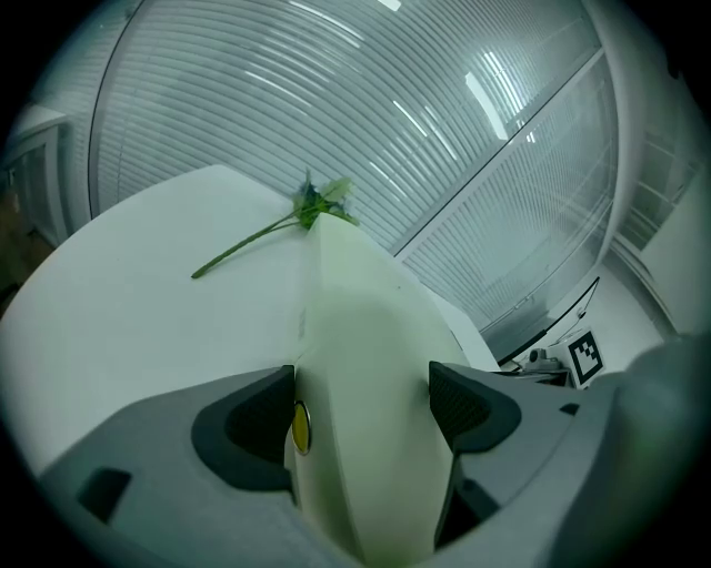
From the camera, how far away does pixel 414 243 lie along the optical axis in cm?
47.0

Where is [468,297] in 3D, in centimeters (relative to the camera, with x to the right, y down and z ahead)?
(54.3, 7.2, 74.5)

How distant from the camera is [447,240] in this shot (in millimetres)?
517

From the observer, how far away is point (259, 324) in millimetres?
142

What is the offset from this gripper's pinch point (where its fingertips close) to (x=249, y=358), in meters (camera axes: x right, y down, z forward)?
(-0.097, 0.009, 0.007)

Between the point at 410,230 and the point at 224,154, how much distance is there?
0.517 meters

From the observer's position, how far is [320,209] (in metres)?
0.263

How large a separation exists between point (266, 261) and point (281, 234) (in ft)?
0.231

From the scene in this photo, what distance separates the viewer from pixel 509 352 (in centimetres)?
111.6

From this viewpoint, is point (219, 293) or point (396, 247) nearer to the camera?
point (219, 293)

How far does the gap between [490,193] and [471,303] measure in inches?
22.33

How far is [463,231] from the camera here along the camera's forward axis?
49.9cm

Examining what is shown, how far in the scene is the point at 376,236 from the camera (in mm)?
478

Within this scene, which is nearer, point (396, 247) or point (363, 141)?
point (363, 141)

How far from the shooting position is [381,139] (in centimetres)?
30.6

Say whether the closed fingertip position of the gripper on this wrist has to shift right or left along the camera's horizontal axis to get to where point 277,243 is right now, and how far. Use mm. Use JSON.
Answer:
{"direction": "left", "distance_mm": 126}

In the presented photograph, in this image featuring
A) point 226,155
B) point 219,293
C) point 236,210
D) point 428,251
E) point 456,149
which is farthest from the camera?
point 428,251

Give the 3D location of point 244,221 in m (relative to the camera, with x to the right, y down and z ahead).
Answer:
(-0.165, -0.090, 0.208)

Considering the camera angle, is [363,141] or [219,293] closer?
[219,293]

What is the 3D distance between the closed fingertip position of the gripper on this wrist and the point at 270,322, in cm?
10.4

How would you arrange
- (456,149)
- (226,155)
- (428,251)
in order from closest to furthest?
1. (226,155)
2. (456,149)
3. (428,251)

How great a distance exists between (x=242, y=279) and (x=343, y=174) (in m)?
0.329

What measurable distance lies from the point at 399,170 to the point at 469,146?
0.706 ft

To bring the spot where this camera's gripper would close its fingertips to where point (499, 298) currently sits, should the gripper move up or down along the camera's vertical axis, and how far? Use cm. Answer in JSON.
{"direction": "down", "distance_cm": 3.9}

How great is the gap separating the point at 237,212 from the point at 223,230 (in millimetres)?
52

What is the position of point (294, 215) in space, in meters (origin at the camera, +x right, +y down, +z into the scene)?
(-0.115, -0.123, 0.280)

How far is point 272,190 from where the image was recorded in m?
0.342
